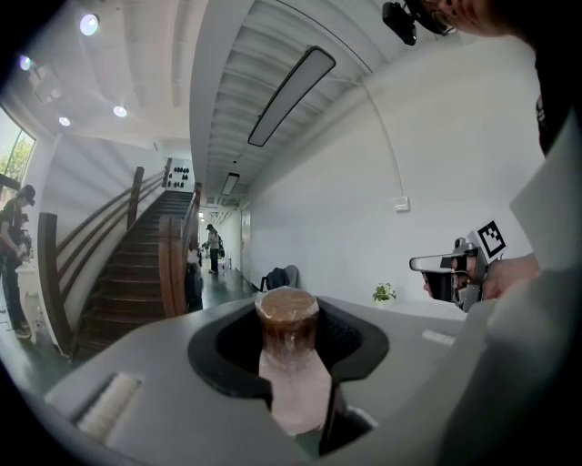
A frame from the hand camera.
- In the actual world, the spot at pixel [249, 256] is how far from the spot at pixel [215, 154] in metres? Number only.
= 2.40
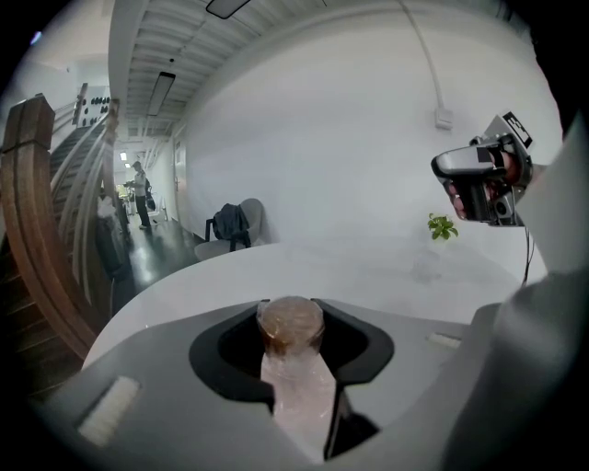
- In the actual world, the spot at pixel [163, 206] is how far from the spot at pixel [232, 110] in metres? Number only.
= 4.35
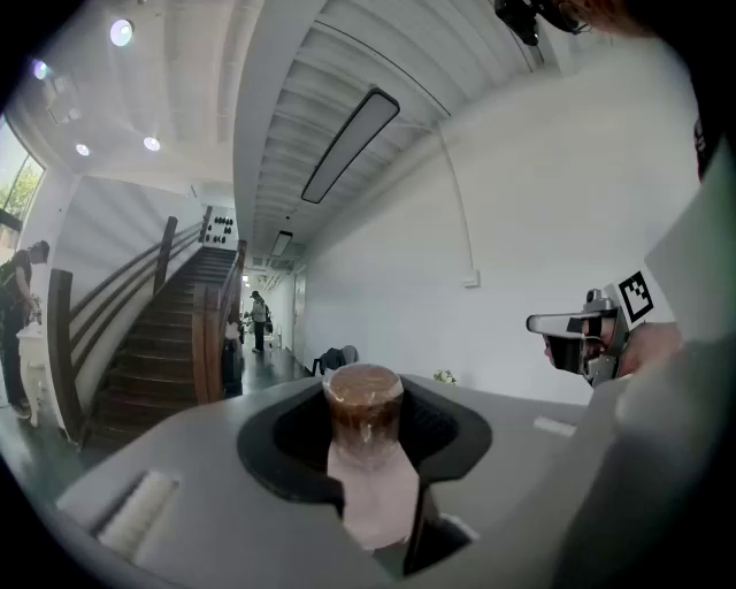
- In the actual world, the small bottle at pixel [363, 433] is how far from the spot at pixel [462, 368] in metres? Number only.
= 1.01
